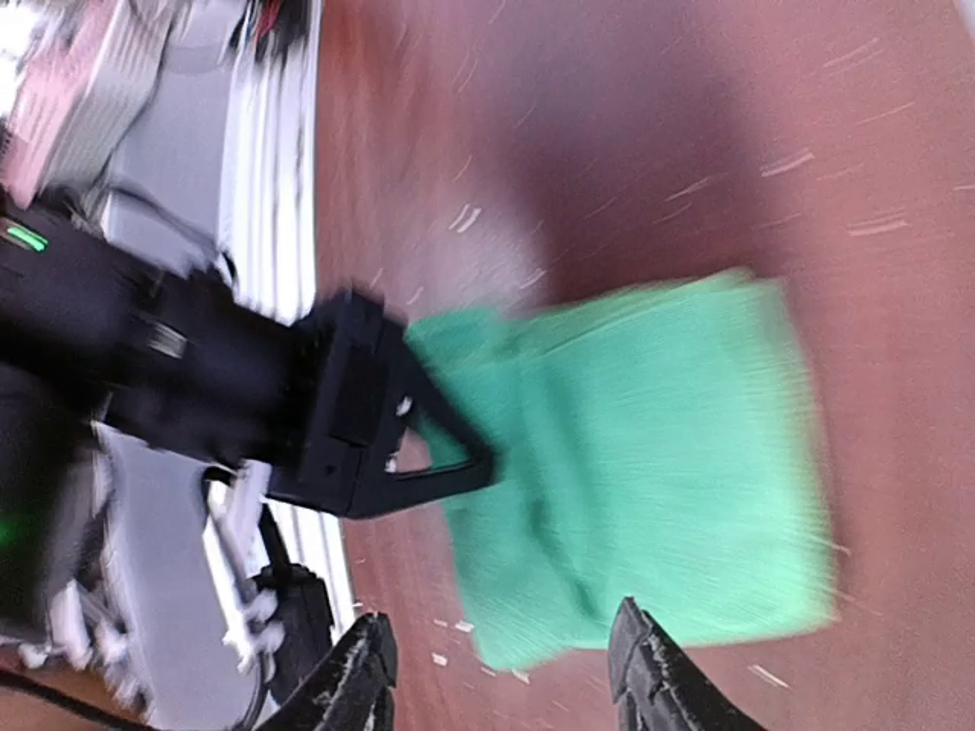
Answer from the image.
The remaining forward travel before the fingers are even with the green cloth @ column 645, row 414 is 4.9 in.
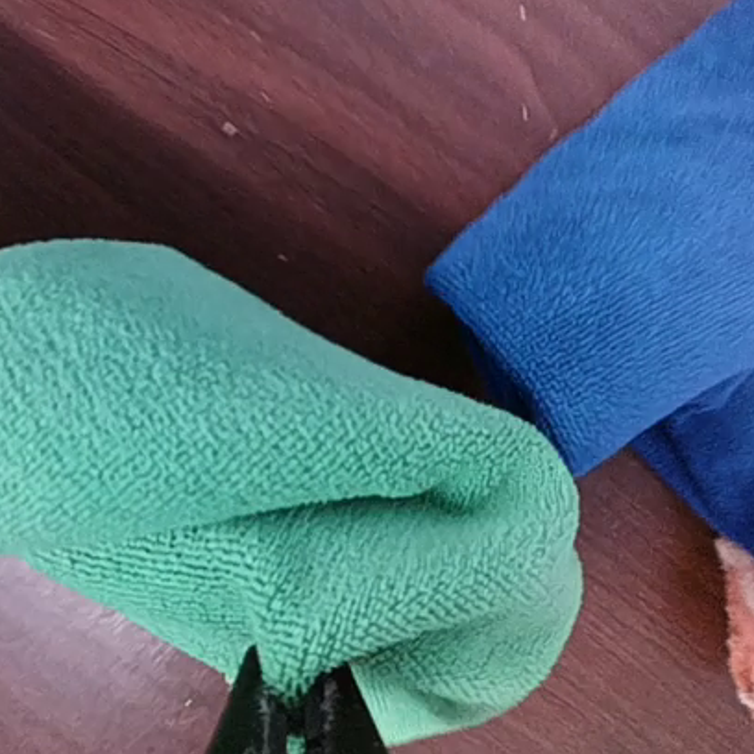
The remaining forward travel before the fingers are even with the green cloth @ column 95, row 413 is 0.5 in.
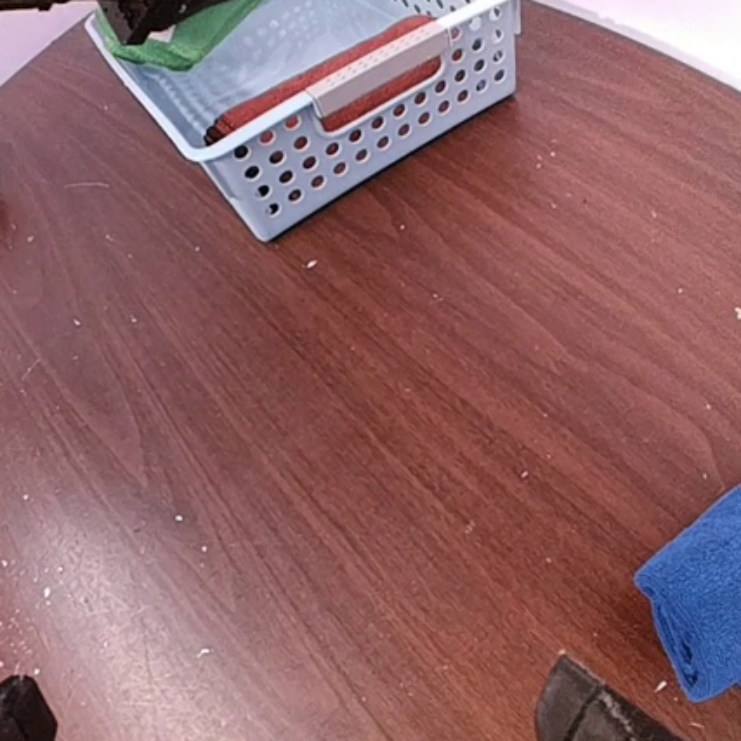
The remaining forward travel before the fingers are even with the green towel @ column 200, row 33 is 12.7 in.
